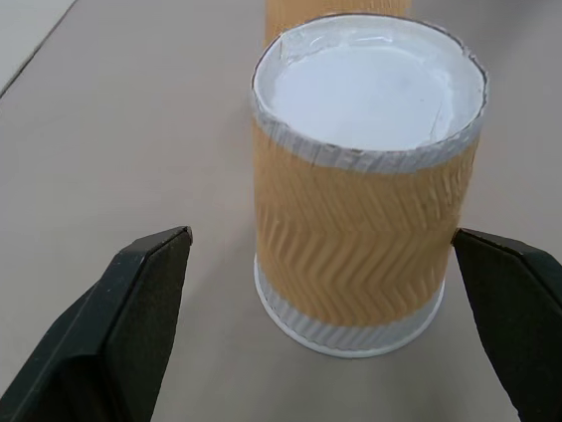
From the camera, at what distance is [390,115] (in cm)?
7.9

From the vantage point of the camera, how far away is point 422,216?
0.263 ft

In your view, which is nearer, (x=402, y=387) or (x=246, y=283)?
(x=402, y=387)

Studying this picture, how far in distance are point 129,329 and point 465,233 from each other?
0.265 feet

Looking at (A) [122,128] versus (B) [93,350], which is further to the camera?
(A) [122,128]

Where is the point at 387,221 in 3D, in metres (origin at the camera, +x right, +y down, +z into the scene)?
(0.022, 0.002, 0.080)

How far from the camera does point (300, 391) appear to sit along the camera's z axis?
0.118 metres

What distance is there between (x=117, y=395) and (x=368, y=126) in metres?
0.064

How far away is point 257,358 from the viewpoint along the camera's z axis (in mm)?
125

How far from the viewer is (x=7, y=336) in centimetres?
13.7

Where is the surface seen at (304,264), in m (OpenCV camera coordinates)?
(0.006, 0.013, 0.093)

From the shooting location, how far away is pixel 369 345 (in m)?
0.120

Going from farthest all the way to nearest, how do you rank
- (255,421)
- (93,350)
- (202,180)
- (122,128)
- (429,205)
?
(122,128)
(202,180)
(255,421)
(429,205)
(93,350)

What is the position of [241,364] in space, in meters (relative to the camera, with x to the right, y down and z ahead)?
(-0.013, 0.049, 0.124)

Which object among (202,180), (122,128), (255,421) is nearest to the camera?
(255,421)

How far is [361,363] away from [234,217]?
0.075m

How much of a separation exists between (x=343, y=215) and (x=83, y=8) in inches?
11.99

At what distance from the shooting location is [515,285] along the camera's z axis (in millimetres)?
74

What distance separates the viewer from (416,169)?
74 mm

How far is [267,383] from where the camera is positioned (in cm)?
12.0

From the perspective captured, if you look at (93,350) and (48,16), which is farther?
(48,16)
